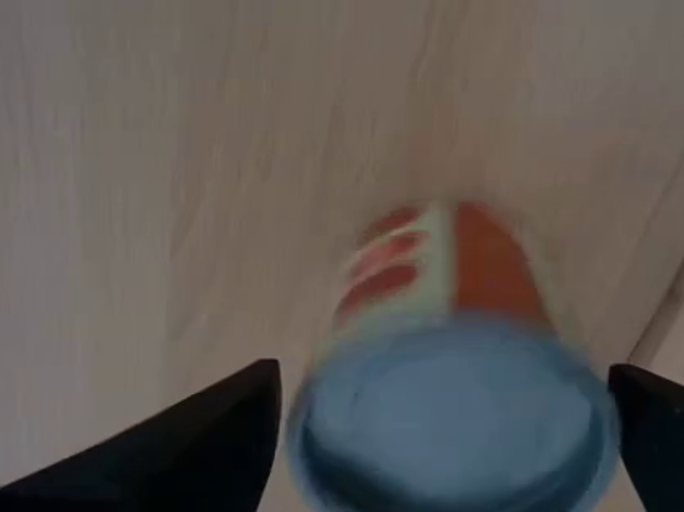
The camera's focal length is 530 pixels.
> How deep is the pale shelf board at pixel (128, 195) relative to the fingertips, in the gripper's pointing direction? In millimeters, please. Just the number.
50
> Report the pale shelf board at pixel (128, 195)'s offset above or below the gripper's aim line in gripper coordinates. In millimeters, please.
33 up
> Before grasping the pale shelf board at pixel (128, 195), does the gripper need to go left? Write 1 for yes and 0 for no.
1
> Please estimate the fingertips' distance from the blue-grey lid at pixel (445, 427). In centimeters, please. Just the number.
0.8
